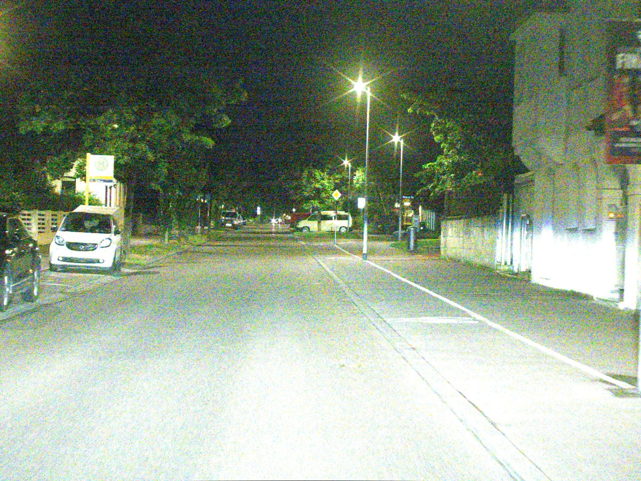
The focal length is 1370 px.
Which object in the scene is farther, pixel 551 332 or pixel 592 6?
pixel 592 6

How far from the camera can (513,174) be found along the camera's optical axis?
36.9 meters

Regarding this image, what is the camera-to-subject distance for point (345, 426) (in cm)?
998

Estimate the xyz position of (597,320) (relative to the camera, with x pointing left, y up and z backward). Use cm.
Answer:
(-398, -115, -1984)

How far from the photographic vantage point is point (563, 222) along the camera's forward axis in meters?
30.1

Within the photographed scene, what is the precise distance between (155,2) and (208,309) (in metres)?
25.4

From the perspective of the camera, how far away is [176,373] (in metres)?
12.9

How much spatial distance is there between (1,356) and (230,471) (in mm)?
6593

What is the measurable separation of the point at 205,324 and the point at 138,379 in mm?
6396

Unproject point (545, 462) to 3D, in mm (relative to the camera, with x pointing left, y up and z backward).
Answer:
(-1378, -1349, -8426)

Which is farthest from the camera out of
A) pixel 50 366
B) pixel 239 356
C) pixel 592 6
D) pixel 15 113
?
pixel 15 113

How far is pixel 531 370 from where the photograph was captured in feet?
43.6

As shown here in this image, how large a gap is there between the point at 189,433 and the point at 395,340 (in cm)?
759

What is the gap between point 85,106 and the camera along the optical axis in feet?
153

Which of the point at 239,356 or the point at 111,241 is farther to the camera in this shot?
the point at 111,241

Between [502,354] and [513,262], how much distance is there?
2152 cm

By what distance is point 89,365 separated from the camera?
13425 millimetres

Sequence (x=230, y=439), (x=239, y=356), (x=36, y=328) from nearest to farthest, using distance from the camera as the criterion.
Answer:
(x=230, y=439) → (x=239, y=356) → (x=36, y=328)

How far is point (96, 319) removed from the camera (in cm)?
1928

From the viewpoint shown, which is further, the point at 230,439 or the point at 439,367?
the point at 439,367

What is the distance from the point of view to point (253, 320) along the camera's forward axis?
19.9 meters

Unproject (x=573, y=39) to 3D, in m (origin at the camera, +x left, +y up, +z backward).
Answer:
(-5.15, 4.06, -28.01)

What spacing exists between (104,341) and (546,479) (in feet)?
29.0
